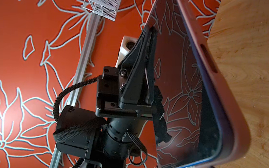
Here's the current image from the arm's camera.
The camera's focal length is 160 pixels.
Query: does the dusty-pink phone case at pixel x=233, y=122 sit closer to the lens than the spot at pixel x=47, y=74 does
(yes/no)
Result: Yes.
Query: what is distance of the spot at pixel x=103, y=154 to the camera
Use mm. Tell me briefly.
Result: That's 281 mm.
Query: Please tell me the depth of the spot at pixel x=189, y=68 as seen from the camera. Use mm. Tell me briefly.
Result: About 105 mm.
